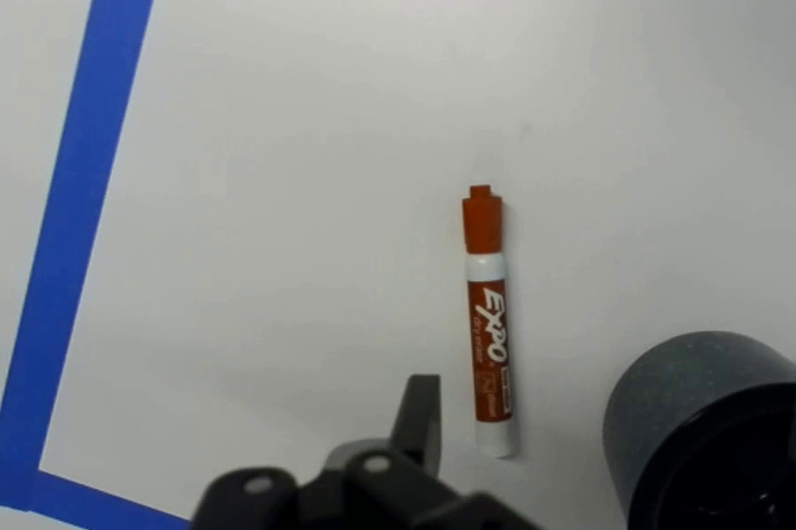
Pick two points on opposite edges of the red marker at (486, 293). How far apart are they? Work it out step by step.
Actual span: about 12.4 cm
Edge pixels: (481, 186), (496, 456)
Span in the image = sqrt((496 - 481)^2 + (456 - 186)^2) = 270 px
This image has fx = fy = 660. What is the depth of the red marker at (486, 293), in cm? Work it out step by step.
Distance = focal length * actual span / span in the image = 660 * 12.4 / 270 = 30.3 cm
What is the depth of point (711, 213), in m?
0.28
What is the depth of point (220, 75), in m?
0.28
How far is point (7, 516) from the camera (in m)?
0.33
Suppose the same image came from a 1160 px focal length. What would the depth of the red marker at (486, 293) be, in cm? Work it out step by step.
Distance = focal length * actual span / span in the image = 1160 * 12.4 / 270 = 53.3 cm
